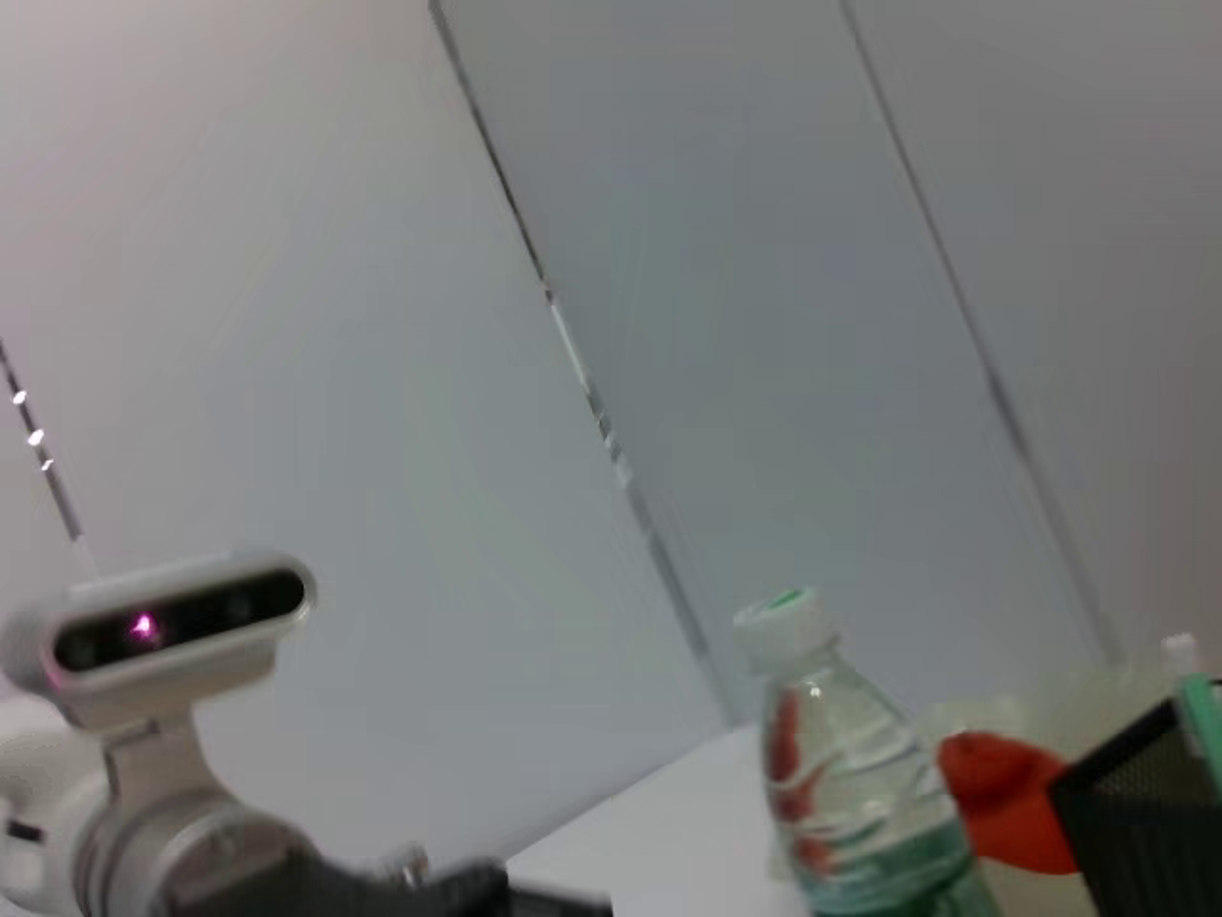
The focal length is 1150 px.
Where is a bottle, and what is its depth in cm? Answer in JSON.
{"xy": [871, 835], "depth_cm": 36.6}
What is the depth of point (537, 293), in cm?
95.1
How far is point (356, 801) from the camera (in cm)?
83.2
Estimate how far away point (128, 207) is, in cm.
83.4
